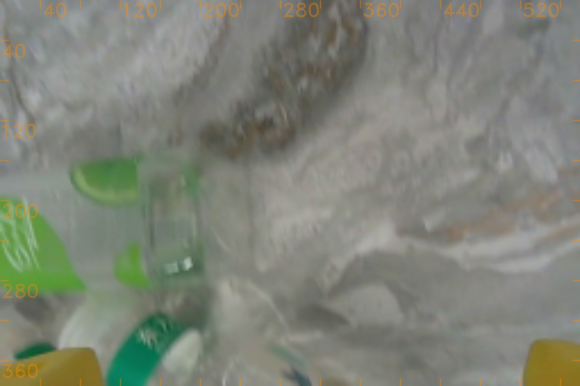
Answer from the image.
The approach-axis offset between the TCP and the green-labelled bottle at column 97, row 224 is 79 mm.
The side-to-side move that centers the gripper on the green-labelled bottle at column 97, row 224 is 83 mm left.
